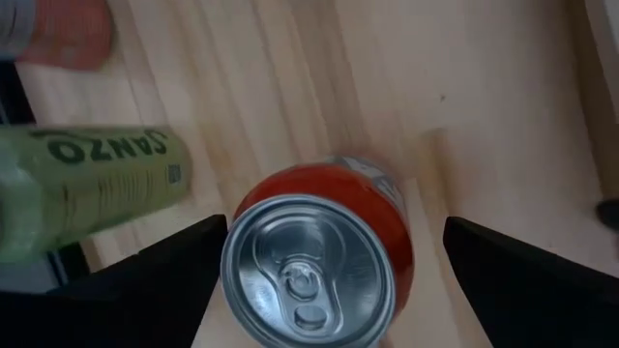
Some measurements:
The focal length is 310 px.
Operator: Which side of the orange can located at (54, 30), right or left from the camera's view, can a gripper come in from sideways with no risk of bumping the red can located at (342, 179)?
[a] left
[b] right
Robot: a
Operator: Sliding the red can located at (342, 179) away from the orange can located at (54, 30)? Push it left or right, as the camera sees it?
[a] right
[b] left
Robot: a
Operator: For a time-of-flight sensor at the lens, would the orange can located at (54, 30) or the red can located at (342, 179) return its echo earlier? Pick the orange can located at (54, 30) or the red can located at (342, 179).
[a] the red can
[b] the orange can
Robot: a
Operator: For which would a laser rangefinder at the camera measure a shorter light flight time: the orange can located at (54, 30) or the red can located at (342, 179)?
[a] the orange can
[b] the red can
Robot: b
